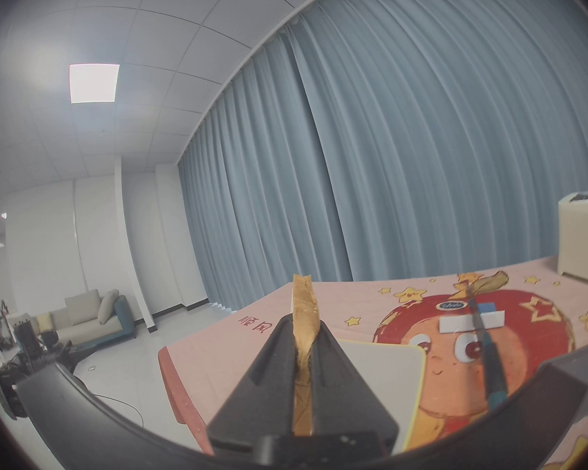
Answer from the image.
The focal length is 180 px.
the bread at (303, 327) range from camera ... 8 cm
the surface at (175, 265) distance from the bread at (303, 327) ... 372 cm
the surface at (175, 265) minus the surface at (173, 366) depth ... 268 cm
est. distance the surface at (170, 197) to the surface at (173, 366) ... 363 cm
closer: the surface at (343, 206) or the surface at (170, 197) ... the surface at (343, 206)
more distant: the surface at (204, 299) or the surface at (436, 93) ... the surface at (204, 299)
